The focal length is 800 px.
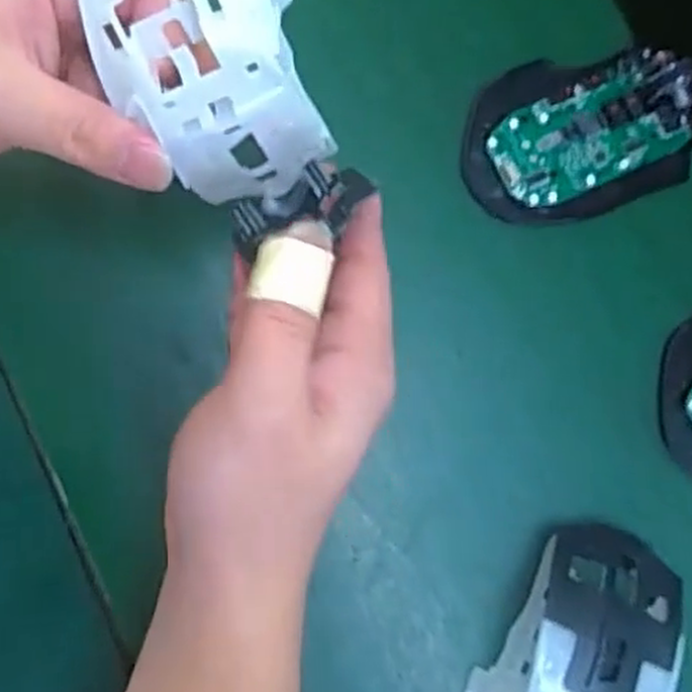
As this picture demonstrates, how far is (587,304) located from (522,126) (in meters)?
0.084

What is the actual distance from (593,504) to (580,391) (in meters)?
0.048

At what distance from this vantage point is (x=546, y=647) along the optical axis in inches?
12.07

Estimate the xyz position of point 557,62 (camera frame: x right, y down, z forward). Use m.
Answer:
(0.097, -0.132, 0.365)

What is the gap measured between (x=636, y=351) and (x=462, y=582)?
12.5 cm

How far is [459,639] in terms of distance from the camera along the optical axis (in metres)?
0.332

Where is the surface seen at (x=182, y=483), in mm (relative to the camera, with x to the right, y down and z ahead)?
(-49, 40, 241)

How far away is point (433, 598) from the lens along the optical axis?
333 mm

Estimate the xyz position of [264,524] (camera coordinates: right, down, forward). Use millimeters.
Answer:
(-24, 52, 237)

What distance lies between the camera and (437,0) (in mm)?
372

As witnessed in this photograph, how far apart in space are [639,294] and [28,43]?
0.878 feet

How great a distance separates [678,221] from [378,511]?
186 millimetres

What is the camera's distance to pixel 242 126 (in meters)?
0.256

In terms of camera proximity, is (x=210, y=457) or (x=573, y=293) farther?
(x=573, y=293)

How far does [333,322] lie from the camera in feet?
0.884

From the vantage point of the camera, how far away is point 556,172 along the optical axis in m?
0.356

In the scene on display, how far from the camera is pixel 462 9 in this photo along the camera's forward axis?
0.371 meters

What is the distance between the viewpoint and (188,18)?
242 mm

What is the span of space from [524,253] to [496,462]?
9.3 centimetres
